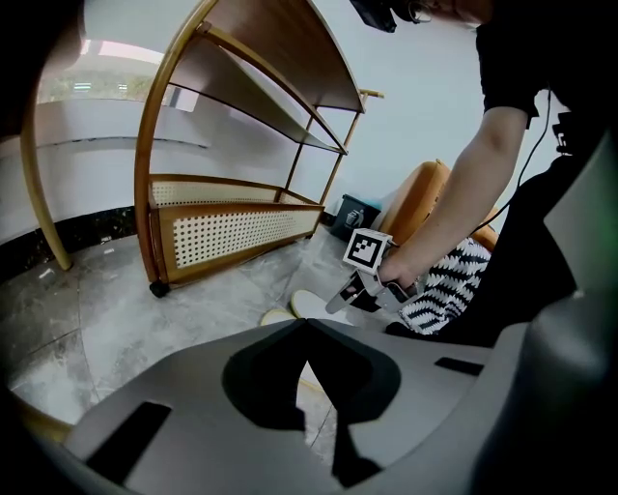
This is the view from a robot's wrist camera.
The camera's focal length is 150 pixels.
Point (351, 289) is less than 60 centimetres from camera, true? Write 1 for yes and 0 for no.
1
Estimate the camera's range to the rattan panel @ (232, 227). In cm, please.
30.3 centimetres
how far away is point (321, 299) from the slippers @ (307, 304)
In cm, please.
5.7 centimetres
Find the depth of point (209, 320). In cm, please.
23.8 centimetres
